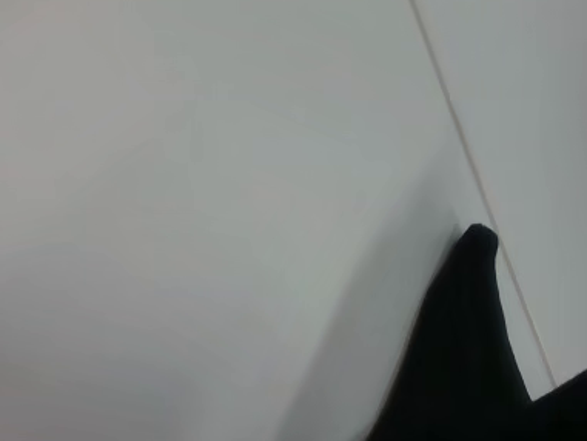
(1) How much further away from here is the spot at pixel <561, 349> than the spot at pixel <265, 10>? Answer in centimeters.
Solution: Close to 18.7 cm.
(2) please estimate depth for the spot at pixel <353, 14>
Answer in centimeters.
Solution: I'd estimate 30.1 cm.
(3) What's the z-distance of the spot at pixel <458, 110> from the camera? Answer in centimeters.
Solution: 37.5 cm from the camera.
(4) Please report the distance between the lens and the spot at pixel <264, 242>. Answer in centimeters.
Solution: 22.2 cm from the camera.
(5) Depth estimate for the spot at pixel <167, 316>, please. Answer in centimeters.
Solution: The depth is 18.2 cm.
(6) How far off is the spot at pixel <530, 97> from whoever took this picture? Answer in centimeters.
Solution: The spot at pixel <530, 97> sits about 47.8 cm away.
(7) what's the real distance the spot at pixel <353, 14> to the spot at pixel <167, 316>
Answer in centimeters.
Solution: Around 15.2 cm.
